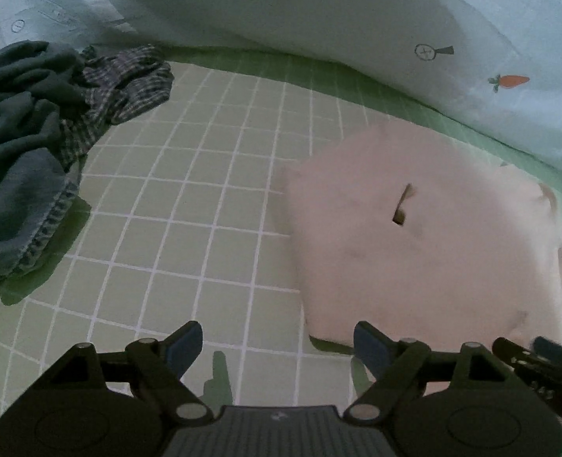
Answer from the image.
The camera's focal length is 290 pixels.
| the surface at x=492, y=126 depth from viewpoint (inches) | 14.6 |
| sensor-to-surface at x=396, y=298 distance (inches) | 8.4 |
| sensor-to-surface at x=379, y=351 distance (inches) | 4.1 |
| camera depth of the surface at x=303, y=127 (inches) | 12.9 |
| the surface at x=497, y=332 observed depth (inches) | 8.0 |
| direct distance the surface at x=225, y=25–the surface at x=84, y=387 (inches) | 17.5 |
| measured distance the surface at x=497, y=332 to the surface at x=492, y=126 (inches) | 13.7 |
